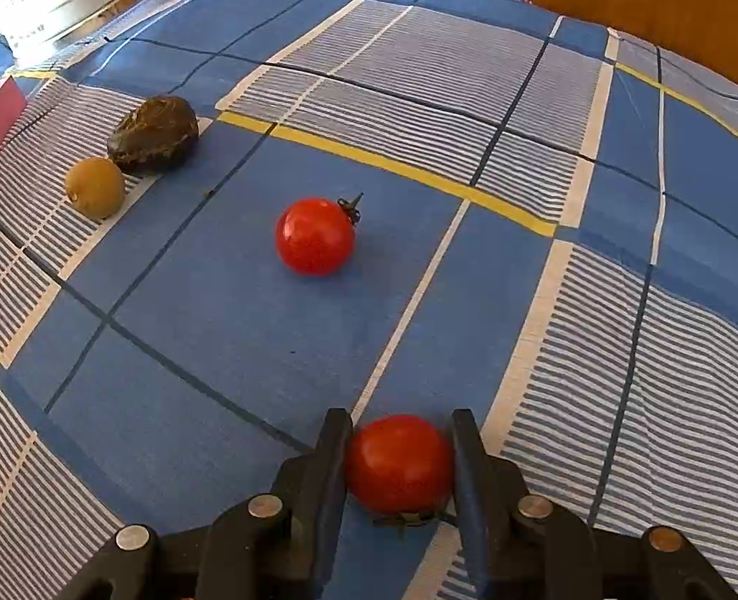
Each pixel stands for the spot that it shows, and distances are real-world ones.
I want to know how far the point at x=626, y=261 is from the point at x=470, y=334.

The 3D distance between the point at x=626, y=261 and the point at x=470, y=334 comes to 0.070 metres.

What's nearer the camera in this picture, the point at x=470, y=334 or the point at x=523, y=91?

Of the point at x=470, y=334 and the point at x=523, y=91, the camera is closer to the point at x=470, y=334.

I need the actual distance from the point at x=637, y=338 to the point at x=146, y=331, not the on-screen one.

A string stretched from the point at x=637, y=338 to the point at x=146, y=331 would measure 0.170 metres.

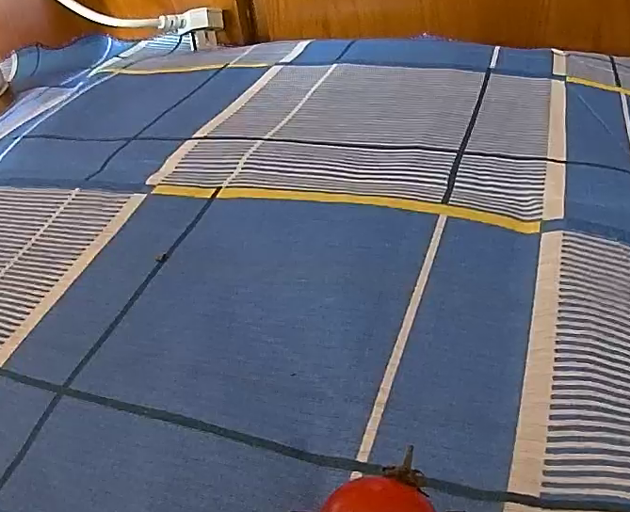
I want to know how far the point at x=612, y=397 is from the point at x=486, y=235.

The 3D distance between the point at x=612, y=397 and the point at x=486, y=235 comes to 0.077 metres.

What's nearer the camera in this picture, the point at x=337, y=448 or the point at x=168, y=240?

Of the point at x=337, y=448 and the point at x=168, y=240, the camera is closer to the point at x=337, y=448.

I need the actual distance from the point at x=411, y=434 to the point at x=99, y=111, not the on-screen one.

A string stretched from the point at x=411, y=434 to the point at x=99, y=111 would measure 0.302 metres.

